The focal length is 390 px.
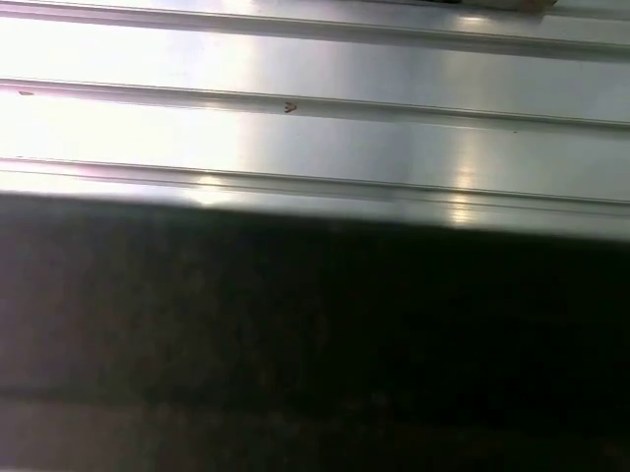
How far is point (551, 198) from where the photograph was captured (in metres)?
0.195

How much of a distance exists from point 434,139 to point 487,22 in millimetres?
65

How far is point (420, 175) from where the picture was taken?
195 millimetres

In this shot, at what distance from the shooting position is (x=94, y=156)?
19.3cm

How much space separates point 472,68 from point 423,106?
0.031 metres

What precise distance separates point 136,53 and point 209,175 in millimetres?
72

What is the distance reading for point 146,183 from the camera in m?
0.194

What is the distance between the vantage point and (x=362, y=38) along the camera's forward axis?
0.197 meters

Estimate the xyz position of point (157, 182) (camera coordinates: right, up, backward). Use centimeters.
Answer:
(-7.7, 2.9, -19.4)

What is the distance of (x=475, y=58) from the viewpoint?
0.640 feet

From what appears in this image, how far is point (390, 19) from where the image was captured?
7.68 inches

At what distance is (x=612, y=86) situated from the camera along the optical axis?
19.5cm

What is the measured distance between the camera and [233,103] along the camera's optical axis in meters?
0.198

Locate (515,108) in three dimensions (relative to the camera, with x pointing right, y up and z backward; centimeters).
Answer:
(10.2, 6.6, -19.5)

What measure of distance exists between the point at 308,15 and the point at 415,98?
0.069m

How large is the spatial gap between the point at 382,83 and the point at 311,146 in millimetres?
48

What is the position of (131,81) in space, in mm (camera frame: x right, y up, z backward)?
(-91, 80, -195)

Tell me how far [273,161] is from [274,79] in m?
0.042
